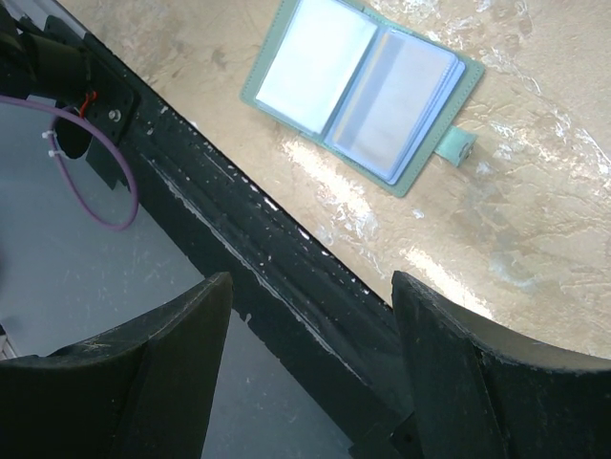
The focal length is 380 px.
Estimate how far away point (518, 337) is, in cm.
8.7
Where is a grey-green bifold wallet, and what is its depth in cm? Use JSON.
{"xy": [376, 93], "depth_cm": 27.4}
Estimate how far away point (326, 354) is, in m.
0.321
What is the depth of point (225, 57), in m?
0.350
